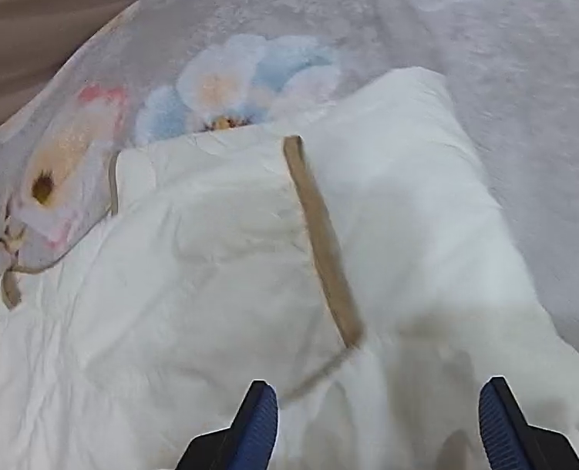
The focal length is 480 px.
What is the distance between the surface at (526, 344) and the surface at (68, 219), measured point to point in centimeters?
39 centimetres

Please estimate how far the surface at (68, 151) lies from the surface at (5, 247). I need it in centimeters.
13 centimetres

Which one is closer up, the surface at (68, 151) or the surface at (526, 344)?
The surface at (526, 344)

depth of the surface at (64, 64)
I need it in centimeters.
53 centimetres

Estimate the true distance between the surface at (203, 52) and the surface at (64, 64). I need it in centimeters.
27 centimetres

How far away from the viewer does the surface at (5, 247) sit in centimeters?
45 centimetres

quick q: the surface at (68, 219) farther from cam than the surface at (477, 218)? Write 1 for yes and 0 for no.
1

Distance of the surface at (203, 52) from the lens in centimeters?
38 centimetres

